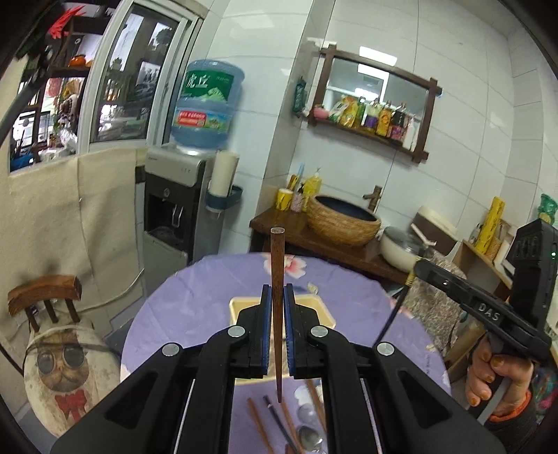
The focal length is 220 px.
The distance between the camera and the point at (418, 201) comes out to 110.6 cm.
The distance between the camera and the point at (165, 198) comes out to 81.2 cm.
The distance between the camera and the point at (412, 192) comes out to 110.5 cm.
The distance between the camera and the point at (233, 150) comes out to 94.3 cm.
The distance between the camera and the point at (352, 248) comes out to 94.7 cm.
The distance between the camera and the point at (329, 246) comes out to 92.3 cm.
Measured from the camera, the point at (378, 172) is 113.5 cm away.
